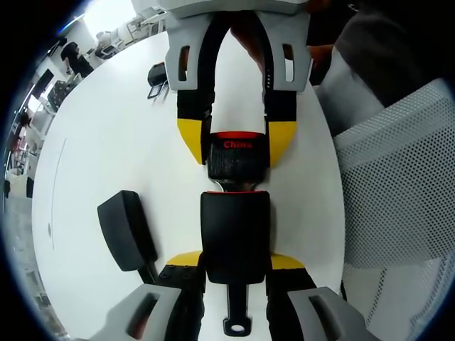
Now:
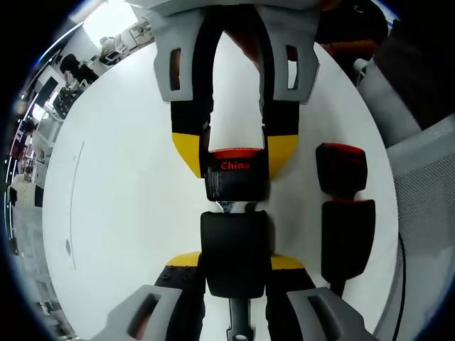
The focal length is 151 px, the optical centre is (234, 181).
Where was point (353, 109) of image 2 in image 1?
hidden
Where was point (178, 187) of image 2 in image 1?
[112, 176]
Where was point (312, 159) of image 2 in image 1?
hidden
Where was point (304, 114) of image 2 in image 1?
[219, 106]
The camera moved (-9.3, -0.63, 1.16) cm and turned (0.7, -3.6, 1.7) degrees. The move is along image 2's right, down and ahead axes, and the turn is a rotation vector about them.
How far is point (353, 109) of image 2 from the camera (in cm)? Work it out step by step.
Same point in image 1: hidden, so can't triangulate
Depth ≈ 14.9 cm
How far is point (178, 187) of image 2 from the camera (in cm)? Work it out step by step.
Same point in image 1: (112, 176)
Lens distortion: too large to triangulate
Depth ≈ 14.8 cm
